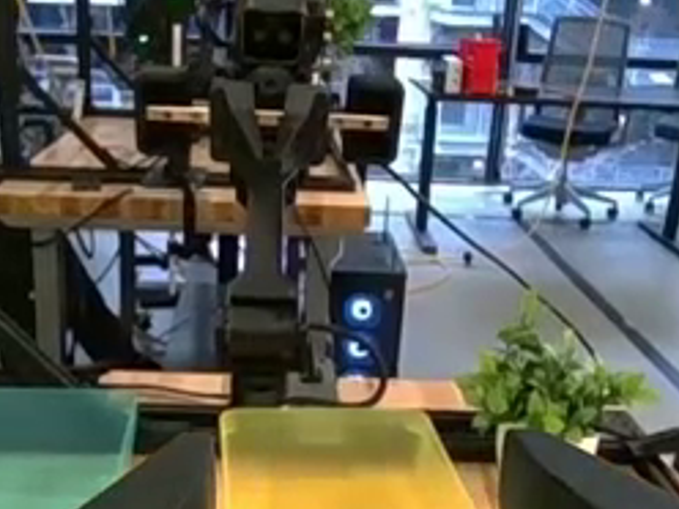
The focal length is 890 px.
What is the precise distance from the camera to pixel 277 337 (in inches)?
30.99

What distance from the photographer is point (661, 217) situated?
16.597 feet

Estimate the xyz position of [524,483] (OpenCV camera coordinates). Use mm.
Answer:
(23, 28, 110)

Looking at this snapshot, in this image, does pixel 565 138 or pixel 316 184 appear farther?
pixel 565 138

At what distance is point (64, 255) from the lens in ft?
6.129

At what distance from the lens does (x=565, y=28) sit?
4.596m

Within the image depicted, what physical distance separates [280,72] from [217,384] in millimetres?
439

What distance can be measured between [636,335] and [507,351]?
2936 millimetres

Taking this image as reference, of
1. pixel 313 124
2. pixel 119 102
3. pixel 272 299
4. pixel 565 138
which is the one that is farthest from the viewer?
pixel 565 138

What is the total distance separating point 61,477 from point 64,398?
0.240 feet

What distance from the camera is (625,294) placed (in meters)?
4.040

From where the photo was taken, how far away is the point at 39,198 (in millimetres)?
1803

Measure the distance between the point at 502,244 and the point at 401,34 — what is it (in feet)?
3.842

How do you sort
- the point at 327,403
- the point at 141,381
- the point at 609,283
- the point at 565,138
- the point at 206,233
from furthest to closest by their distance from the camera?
the point at 565,138, the point at 609,283, the point at 206,233, the point at 141,381, the point at 327,403

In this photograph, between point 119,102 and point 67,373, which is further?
point 119,102

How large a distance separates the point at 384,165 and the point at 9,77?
151.8cm

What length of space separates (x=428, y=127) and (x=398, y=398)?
12.267ft

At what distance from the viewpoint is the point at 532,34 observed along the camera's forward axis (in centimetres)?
465.6

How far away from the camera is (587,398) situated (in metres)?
0.749

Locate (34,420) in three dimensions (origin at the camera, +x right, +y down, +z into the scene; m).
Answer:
(-0.280, 0.152, 0.794)

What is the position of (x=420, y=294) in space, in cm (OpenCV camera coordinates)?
(33.1, 17.1, 375.6)

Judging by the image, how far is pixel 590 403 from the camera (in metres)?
0.748

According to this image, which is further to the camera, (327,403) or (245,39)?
(327,403)
